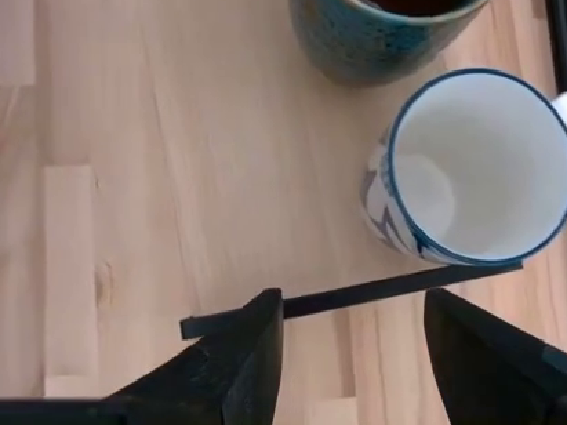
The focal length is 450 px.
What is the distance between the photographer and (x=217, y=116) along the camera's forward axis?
11.46 inches

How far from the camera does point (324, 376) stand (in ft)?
1.349

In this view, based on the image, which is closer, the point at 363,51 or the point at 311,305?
the point at 363,51

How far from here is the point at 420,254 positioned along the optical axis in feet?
0.662

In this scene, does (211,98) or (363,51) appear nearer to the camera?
(363,51)

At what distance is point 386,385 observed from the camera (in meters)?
0.413

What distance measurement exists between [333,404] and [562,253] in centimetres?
28.4

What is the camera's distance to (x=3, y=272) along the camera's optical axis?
0.410m

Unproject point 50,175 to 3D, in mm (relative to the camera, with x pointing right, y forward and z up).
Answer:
(-212, 424, 33)

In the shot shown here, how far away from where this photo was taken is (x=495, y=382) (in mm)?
70

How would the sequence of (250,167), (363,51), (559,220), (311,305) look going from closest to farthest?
(559,220) < (363,51) < (311,305) < (250,167)

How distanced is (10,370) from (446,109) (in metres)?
0.414

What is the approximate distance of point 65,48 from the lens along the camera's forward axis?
0.441 meters

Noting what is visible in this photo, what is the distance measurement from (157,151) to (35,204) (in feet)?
0.391

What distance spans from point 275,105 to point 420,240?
0.150 metres

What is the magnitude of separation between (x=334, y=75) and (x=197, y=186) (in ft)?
0.352

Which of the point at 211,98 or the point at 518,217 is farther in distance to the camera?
the point at 211,98

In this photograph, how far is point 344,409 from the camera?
16.06 inches

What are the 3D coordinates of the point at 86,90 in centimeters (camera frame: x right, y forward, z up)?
(-18.5, 43.7, 11.5)

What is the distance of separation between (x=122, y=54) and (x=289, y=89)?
22.7 centimetres

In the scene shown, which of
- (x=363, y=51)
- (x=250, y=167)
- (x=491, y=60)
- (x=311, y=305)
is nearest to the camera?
(x=363, y=51)

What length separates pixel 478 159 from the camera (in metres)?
0.190

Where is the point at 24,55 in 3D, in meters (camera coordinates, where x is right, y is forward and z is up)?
(-0.241, 0.438, 0.146)
